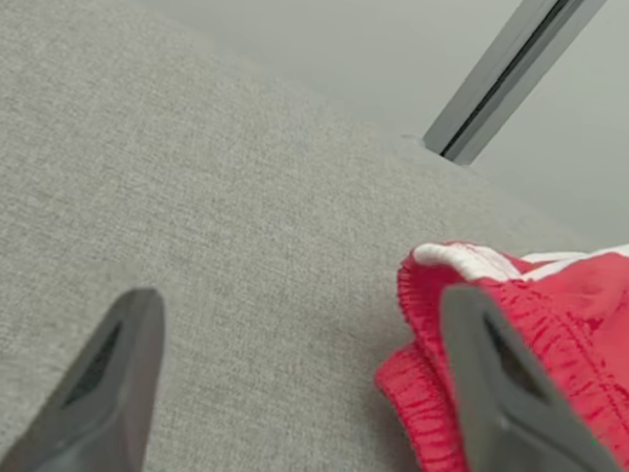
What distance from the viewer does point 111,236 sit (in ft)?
0.707

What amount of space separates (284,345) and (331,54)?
54.7 centimetres

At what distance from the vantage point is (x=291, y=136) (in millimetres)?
335

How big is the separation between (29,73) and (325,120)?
0.162m

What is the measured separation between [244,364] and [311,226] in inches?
3.36

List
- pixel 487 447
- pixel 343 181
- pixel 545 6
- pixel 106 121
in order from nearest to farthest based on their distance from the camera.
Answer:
pixel 487 447, pixel 106 121, pixel 343 181, pixel 545 6

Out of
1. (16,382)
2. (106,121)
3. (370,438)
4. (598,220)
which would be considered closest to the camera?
(16,382)

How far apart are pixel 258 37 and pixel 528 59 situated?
0.275 metres

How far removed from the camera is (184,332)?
20.2cm

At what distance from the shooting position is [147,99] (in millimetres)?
288

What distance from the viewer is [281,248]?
254 mm

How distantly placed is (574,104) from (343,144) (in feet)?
1.516

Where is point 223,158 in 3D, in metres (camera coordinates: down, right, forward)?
(-0.031, -0.036, 0.282)

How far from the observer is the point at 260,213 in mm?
265

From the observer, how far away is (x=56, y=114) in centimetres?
24.8

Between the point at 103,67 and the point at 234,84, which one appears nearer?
the point at 103,67

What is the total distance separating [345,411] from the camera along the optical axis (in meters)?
0.210

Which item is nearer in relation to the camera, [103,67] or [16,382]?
[16,382]

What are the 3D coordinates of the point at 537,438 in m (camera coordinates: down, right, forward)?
(0.022, 0.025, 0.076)

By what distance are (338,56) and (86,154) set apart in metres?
0.513

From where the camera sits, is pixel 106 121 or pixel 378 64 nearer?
pixel 106 121

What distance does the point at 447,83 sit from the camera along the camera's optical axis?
2.395 ft

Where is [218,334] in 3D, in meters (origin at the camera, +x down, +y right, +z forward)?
(0.030, -0.028, 0.207)
